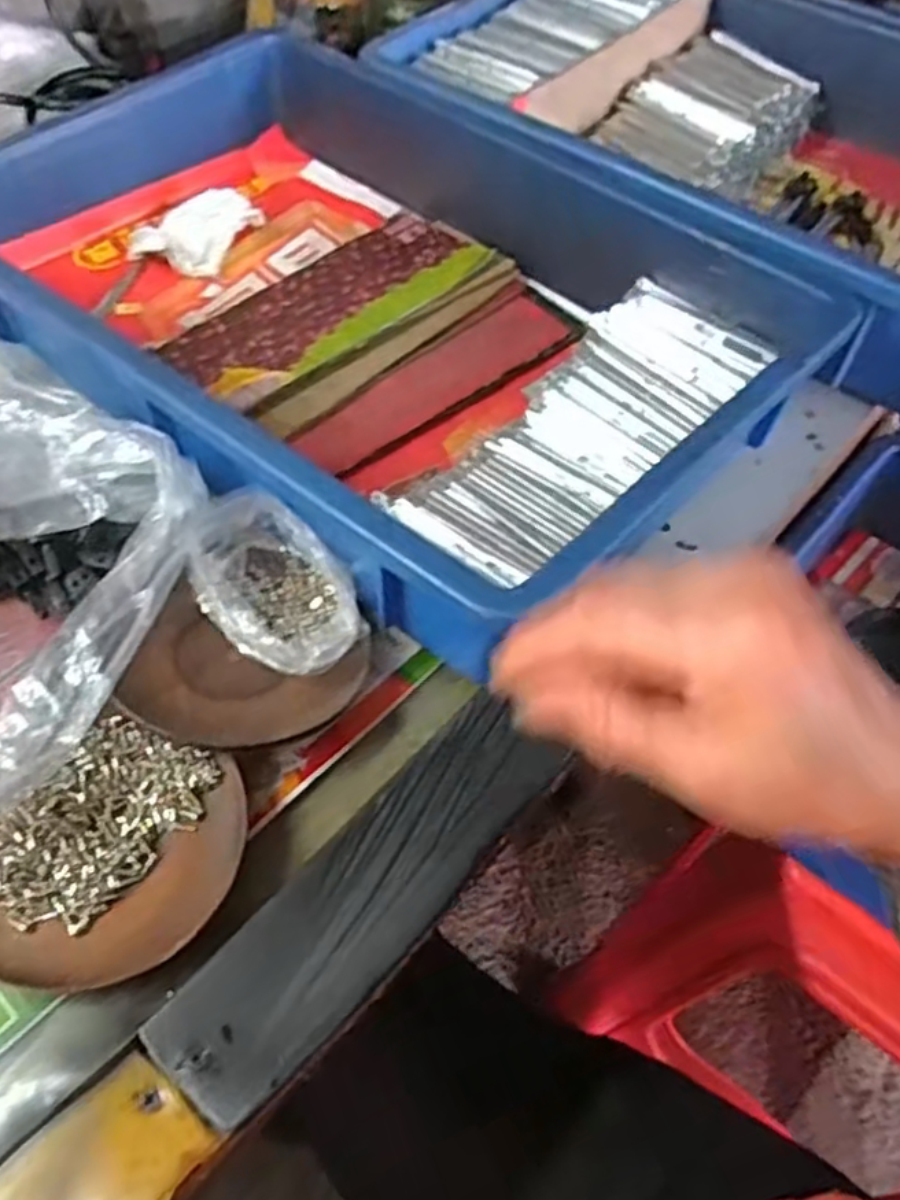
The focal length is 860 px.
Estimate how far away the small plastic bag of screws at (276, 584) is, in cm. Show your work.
Edge pixels: (204, 514), (339, 661)
True size ≈ 8.7 cm
Size in the image = sqrt((339 - 204)^2 + (661 - 514)^2) = 200 px
Depth = focal length * true size / size in the image = 860 * 8.7 / 200 = 37.4 cm
